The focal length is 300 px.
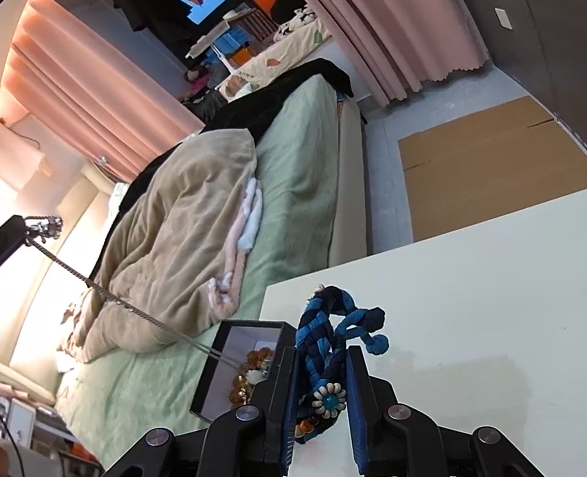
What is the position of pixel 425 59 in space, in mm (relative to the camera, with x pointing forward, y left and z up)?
(1223, -639, 956)

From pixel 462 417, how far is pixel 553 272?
0.462ft

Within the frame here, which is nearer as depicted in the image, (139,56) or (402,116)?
(402,116)

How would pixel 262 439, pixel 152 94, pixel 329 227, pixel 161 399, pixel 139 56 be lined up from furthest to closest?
pixel 139 56 → pixel 152 94 → pixel 329 227 → pixel 161 399 → pixel 262 439

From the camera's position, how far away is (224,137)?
0.756 m

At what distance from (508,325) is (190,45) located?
2.357 m

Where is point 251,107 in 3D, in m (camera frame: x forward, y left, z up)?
(1.114, 0.174, 0.534)

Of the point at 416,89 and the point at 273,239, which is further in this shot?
the point at 416,89

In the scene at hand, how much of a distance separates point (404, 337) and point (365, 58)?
147.0 cm

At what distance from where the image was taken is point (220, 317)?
44.0 cm

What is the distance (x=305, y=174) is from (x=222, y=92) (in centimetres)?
134.2

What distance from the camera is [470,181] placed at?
0.853m

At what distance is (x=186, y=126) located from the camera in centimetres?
179.1

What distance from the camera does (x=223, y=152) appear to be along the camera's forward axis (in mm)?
720

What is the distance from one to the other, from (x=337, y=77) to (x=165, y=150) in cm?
136.0

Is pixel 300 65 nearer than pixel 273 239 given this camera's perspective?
No

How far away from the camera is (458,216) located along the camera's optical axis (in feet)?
2.656

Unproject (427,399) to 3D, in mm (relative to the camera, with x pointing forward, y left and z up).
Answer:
(191, -105, -124)

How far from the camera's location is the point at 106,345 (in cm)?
74.8

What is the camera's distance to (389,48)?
1.211m

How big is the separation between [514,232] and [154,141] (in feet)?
7.201

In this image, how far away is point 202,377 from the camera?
0.294 meters

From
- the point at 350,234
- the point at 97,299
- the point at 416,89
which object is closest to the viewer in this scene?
the point at 350,234
